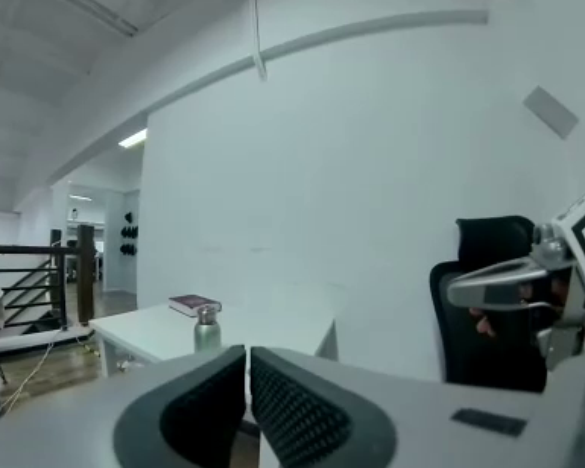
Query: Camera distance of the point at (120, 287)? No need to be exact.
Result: about 15 feet
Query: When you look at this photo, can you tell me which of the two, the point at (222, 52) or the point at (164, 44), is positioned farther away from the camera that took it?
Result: the point at (164, 44)
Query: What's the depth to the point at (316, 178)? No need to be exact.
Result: about 3 feet
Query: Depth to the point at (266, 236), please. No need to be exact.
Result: about 4 feet
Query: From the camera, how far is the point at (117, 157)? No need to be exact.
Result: about 14 feet
